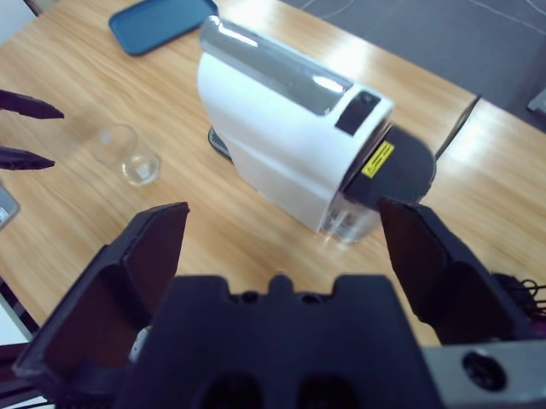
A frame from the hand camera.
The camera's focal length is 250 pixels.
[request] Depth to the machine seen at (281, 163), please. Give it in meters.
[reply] 0.289 m
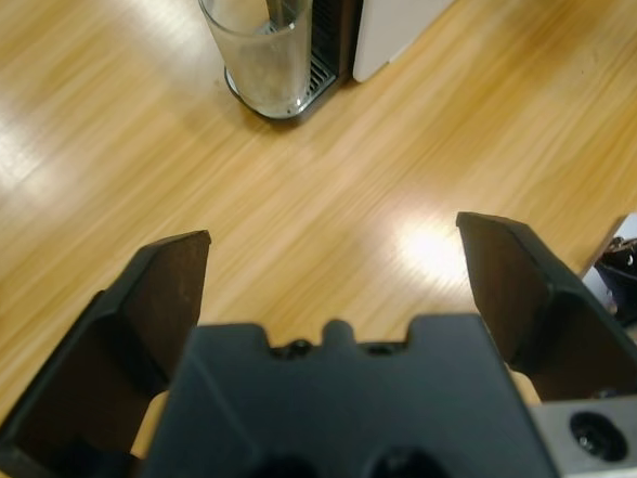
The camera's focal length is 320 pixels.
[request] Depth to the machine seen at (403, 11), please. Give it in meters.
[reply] 0.272 m
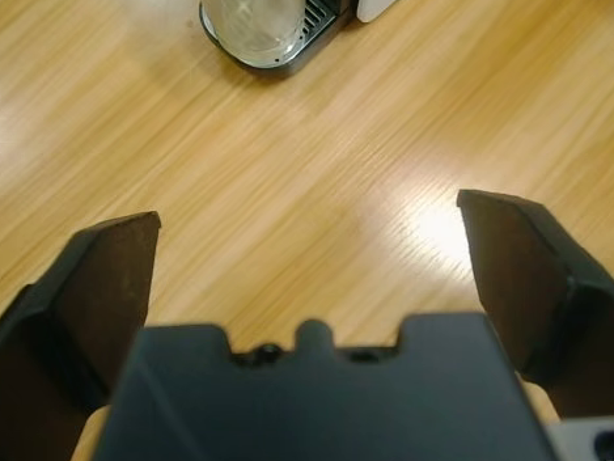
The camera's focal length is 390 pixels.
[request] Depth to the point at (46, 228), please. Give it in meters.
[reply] 0.277 m
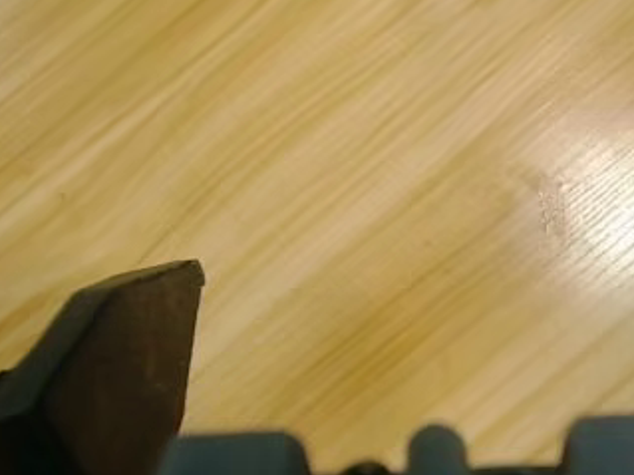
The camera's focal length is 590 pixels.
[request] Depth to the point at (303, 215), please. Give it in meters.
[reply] 0.241 m
